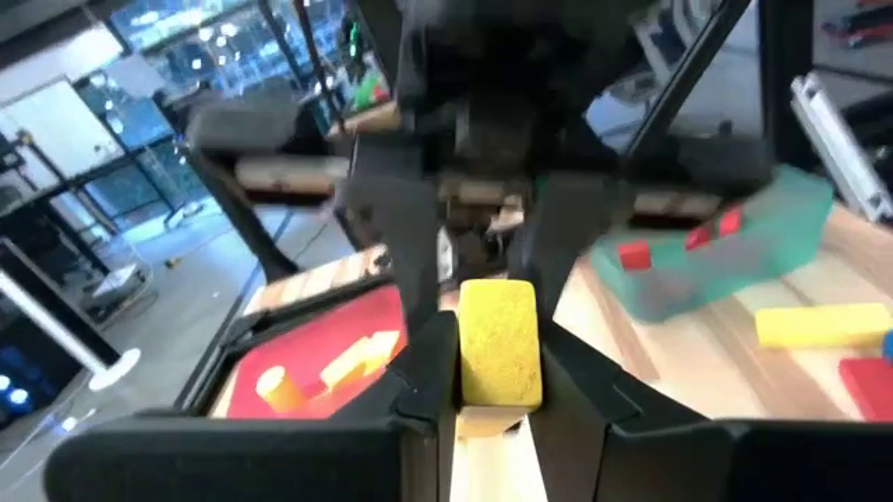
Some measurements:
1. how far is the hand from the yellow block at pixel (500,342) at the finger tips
24mm
